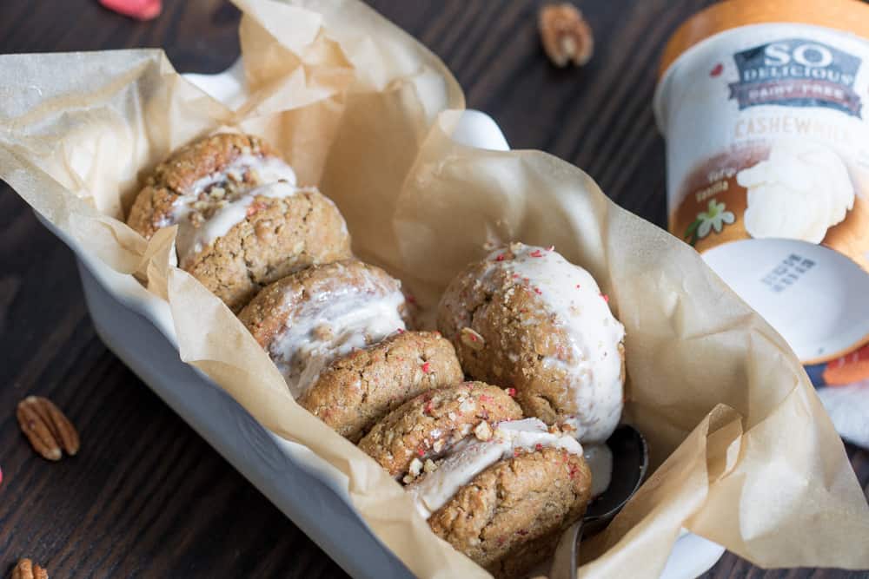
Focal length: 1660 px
the white ice cream filling seen at (581, 333) actual length:
2.5 inches.
required jaw opening for the pecan half seen at (47, 428):
0.6 inches.
point-to-point distance the pecan half seen at (47, 428)–the white ice cream filling seen at (581, 333):
7.6 inches.
